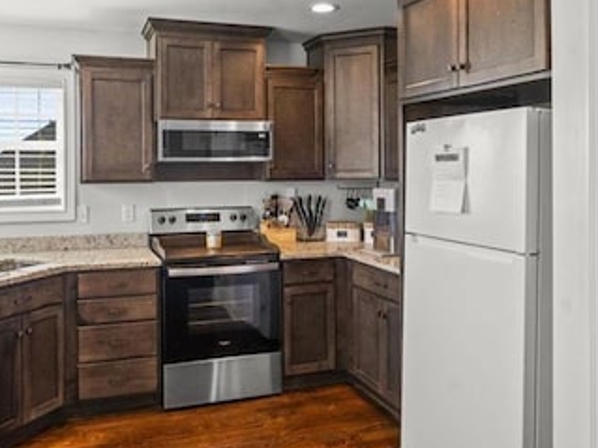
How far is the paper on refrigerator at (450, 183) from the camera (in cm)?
241.0
